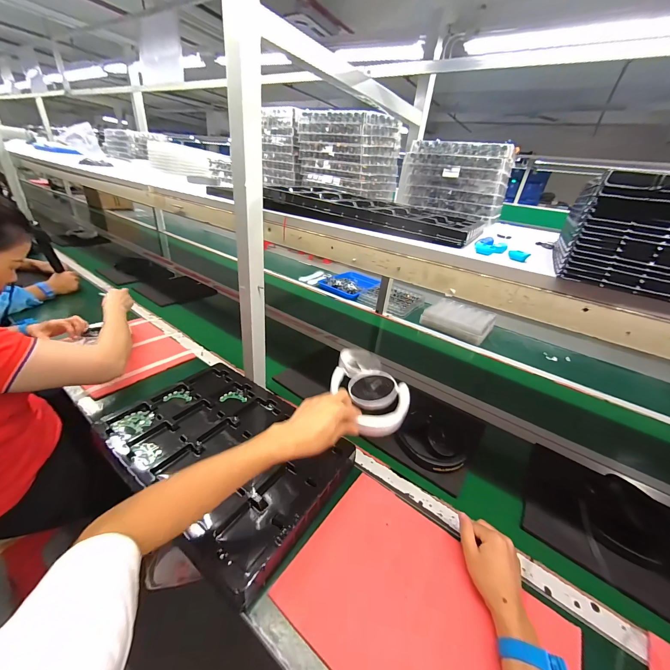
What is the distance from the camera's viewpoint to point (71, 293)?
1.194 metres

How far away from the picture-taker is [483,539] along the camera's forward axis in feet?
1.478

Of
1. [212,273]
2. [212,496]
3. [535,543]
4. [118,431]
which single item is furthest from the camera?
[212,273]

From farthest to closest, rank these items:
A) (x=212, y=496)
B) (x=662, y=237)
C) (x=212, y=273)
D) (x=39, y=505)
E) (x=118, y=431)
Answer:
(x=212, y=273) > (x=39, y=505) > (x=118, y=431) > (x=212, y=496) > (x=662, y=237)

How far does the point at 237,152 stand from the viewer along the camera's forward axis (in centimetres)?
51.2

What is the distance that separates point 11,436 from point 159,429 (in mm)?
378

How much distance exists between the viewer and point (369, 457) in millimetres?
638

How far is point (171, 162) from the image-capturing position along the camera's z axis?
1.386 m

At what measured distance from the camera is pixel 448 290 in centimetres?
41.6

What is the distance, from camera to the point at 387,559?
1.524ft

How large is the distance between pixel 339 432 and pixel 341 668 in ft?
0.933

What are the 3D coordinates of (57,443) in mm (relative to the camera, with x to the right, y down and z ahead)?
(-714, 278, 731)

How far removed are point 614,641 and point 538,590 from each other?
0.329 feet

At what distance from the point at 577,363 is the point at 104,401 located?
1.753 meters

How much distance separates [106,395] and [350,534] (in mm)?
677

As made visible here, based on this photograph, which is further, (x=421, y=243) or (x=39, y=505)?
(x=39, y=505)

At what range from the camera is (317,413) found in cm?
44.4

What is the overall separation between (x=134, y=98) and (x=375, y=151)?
77.42 inches

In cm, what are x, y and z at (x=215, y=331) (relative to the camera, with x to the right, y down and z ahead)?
(-50.6, -1.4, 120.2)

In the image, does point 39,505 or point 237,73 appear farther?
point 39,505

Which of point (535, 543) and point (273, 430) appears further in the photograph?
point (535, 543)

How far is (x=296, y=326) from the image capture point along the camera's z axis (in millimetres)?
1071

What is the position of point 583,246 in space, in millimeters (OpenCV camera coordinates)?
(276, -98, 317)
